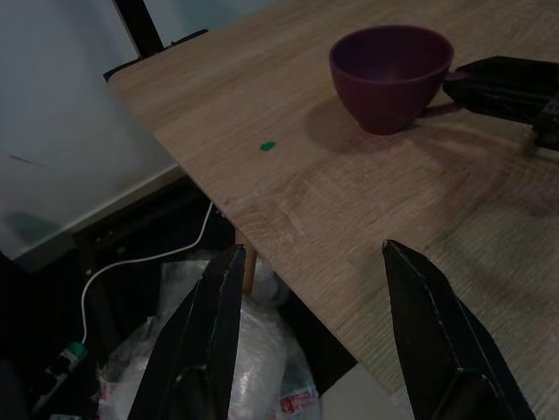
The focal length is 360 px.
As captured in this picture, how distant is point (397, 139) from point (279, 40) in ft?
0.873

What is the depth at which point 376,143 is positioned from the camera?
0.320 m

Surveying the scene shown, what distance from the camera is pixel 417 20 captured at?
46.9 centimetres

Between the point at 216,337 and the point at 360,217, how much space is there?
8.20 inches

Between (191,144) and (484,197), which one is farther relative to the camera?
(191,144)

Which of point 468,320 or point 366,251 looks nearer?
point 468,320

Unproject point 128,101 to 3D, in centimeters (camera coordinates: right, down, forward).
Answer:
(-18.5, -13.2, 43.9)

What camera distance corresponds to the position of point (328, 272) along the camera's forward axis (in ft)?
0.792

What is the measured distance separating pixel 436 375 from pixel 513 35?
18.30 inches

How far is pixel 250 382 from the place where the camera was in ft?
2.183

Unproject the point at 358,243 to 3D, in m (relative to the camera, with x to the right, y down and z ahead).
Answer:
(0.055, 0.024, 0.253)

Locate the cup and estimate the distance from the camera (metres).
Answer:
(390, 73), 0.340 metres

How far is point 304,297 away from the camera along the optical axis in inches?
9.19

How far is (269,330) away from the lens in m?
0.721

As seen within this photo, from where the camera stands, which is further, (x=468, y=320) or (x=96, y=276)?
(x=96, y=276)

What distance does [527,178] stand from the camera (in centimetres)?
26.5

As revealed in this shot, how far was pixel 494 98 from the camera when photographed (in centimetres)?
26.4

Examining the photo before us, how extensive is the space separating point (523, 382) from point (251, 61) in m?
0.429
